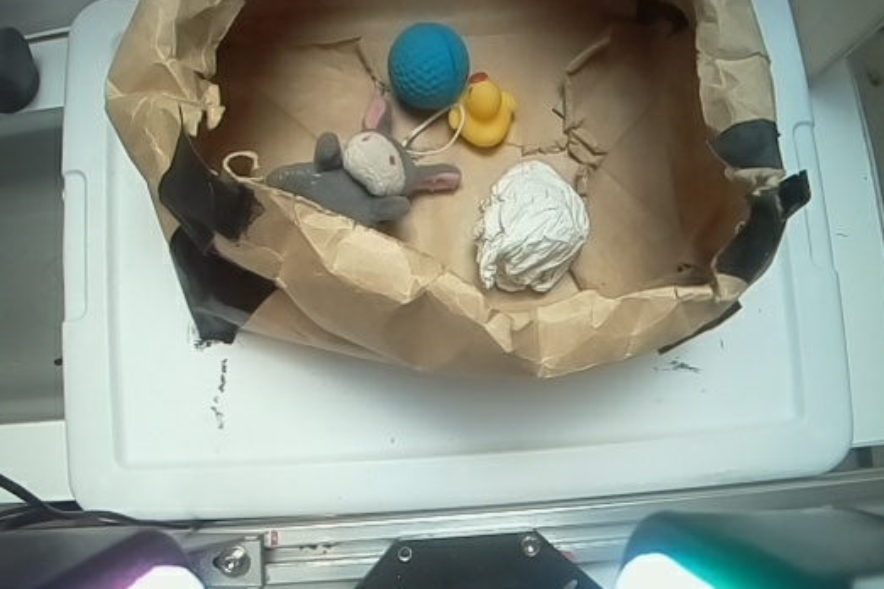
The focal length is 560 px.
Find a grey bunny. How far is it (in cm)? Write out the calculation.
Location: (364, 180)
Opposite edges: (330, 133), (394, 220)
Span in the image = √((394 − 330)² + (220 − 133)²) = 108 px
Real span ≈ 4.9 cm
Depth = focal length × real span / span in the image = 560 × 4.9 / 108 = 25.4 cm
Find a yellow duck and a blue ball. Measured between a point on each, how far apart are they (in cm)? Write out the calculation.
Yellow duck: at (490, 105), depth ≈ 27.3 cm
Blue ball: at (429, 58), depth ≈ 26.1 cm
Gap in the image plane ≈ 3.5 cm
Depth gap = 27.3 − 26.1 = 1.2 cm
Straight-line distance = √(gap in the image plane² + depth gap²) = √(3.5² + 1.2²) = 3.7 cm
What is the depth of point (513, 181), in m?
0.26
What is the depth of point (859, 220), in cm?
28.3
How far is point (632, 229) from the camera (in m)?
0.29
